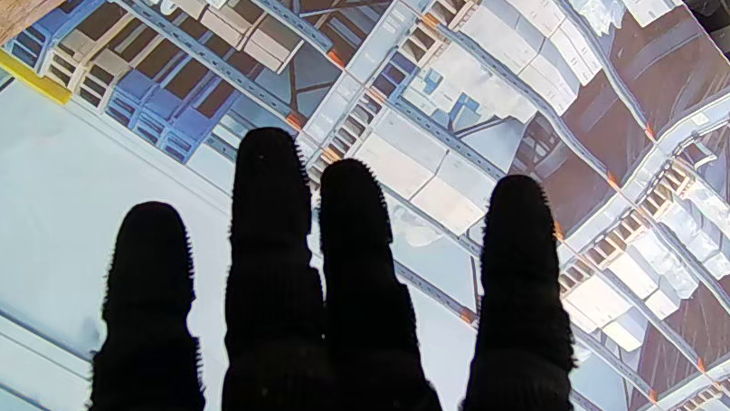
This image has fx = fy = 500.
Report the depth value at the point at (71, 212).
16.1 inches
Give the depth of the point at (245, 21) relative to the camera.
20.1 inches
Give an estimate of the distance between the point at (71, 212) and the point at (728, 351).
38.3 inches
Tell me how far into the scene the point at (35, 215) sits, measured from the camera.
15.6 inches
